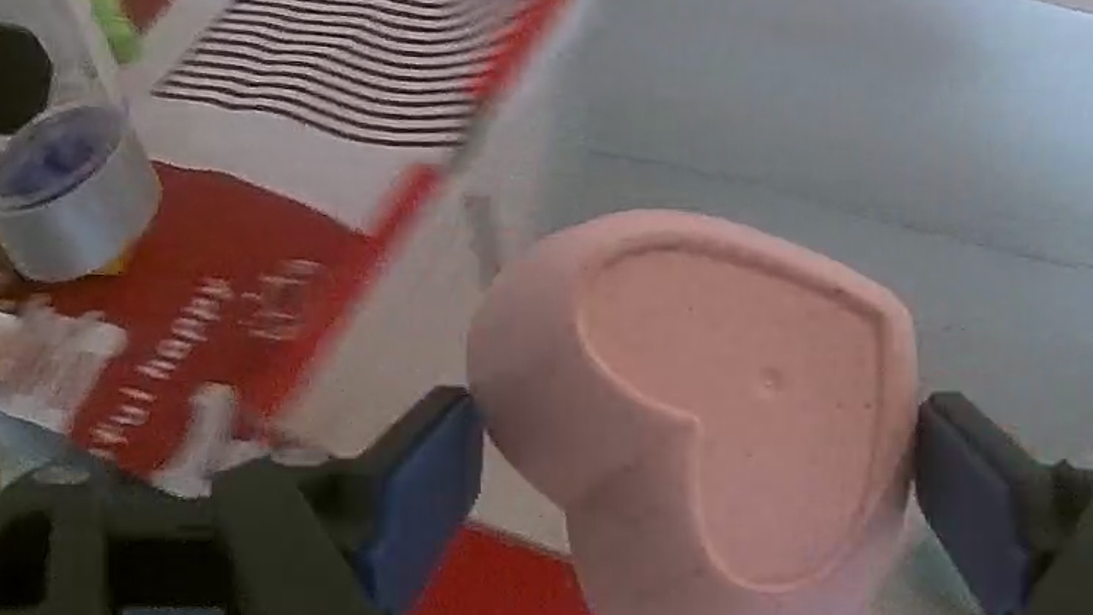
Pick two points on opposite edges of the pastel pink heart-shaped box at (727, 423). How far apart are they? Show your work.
True size: about 5.0 cm
Edge pixels: (566, 517), (910, 317)
Apparent size = sqrt((910 - 566)^2 + (517 - 317)^2) = 398 px
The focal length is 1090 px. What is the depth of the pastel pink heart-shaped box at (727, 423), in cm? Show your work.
Distance = focal length * true size / apparent size = 1090 * 5.0 / 398 = 13.7 cm
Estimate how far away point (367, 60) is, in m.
0.472
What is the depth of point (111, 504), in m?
0.082
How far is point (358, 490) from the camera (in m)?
0.097
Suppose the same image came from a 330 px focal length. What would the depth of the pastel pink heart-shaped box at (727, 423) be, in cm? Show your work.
Distance = focal length * true size / apparent size = 330 * 5.0 / 398 = 4.1 cm
